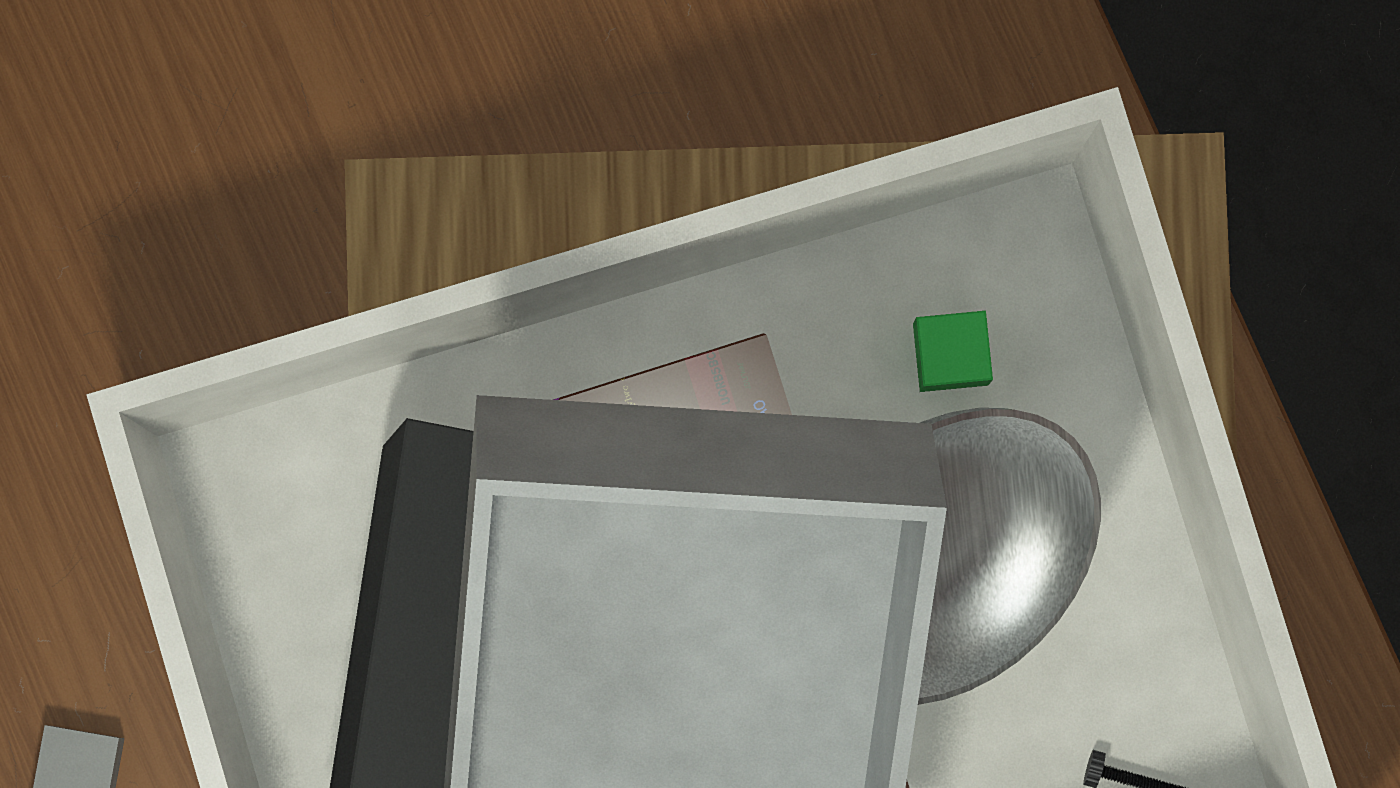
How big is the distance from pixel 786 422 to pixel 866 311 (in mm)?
211

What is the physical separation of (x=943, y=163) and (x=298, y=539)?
30.6cm

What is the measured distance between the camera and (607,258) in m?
1.59

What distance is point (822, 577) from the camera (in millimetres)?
1539

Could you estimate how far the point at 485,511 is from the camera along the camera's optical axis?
1456 millimetres

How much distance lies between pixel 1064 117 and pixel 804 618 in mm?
214

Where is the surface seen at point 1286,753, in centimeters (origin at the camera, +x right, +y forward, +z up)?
(22.0, 160.7, -13.5)

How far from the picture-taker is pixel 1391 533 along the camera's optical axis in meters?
2.54

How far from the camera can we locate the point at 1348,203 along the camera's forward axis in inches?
100.73

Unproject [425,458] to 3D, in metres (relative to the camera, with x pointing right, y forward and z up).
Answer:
(-0.104, 1.622, -0.024)

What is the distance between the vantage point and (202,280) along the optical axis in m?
1.71

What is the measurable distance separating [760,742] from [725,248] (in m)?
0.20

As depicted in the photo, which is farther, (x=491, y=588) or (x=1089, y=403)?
(x=1089, y=403)

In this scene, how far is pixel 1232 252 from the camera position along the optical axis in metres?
2.56

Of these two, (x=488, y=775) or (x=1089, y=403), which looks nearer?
(x=488, y=775)

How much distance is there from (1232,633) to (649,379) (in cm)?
25.2

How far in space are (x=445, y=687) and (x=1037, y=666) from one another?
0.808 feet

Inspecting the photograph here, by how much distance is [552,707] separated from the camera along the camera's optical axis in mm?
1562

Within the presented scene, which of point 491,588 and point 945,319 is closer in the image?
point 491,588

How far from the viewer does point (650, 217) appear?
5.619ft

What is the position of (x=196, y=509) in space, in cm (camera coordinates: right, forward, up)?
(-20.0, 169.9, -4.6)
